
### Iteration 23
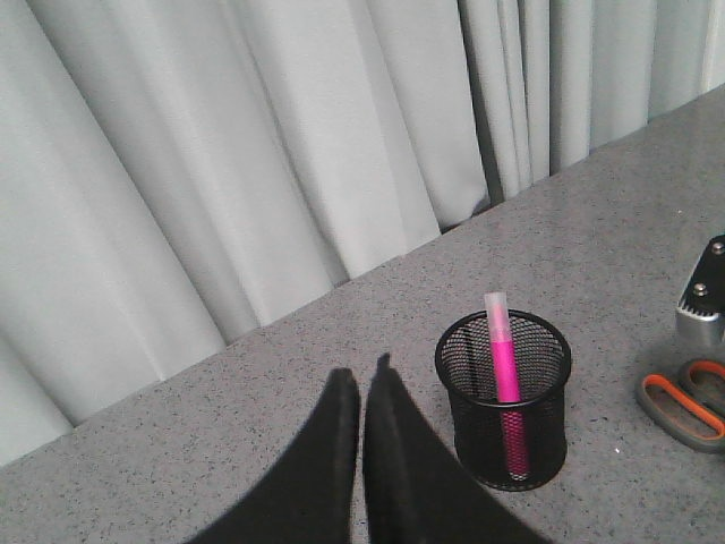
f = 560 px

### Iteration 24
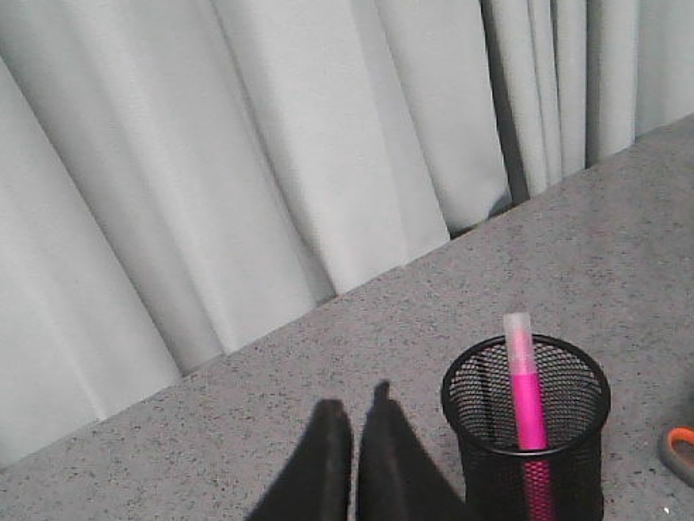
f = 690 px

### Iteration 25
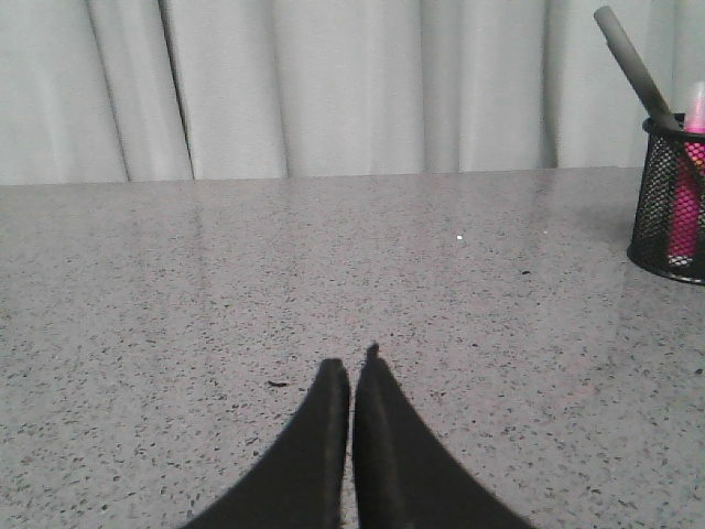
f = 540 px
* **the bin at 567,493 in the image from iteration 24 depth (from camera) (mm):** 370
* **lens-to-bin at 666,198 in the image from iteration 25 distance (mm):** 353
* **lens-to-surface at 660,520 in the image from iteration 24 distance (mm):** 402
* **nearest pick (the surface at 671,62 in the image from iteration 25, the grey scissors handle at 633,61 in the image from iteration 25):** grey scissors handle at 633,61 in the image from iteration 25
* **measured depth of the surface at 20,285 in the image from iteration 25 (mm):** 379
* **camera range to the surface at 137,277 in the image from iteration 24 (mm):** 552
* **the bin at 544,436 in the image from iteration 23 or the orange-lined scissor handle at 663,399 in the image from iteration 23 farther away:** orange-lined scissor handle
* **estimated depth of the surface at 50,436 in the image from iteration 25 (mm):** 239
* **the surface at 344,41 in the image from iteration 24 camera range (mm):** 520
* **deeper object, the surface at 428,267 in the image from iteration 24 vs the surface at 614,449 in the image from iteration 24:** surface at 428,267 in the image from iteration 24
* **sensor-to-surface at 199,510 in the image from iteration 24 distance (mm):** 476
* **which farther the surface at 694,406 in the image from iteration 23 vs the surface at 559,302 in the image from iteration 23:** surface at 559,302 in the image from iteration 23
